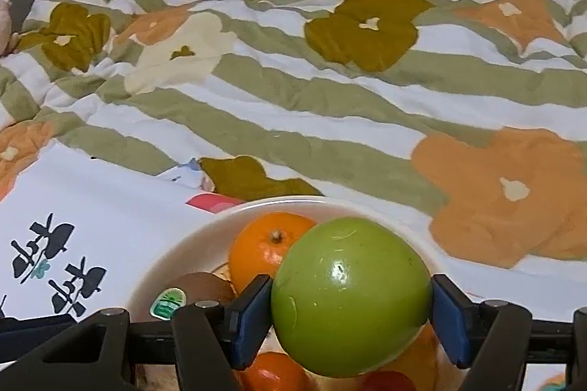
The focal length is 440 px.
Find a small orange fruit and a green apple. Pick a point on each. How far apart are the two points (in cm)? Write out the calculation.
Small orange fruit: pixel (258, 249), depth ≈ 22.6 cm
Green apple: pixel (352, 291), depth ≈ 11.5 cm
Offset across the image ≈ 4.9 cm
Depth offset = 22.6 − 11.5 = 11.1 cm
Straight-line distance = √(offset across the image² + depth offset²) = √(4.9² + 11.1²) = 12.1 cm
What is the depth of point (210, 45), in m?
0.853
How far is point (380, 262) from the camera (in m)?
0.121
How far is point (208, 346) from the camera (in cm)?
7.8
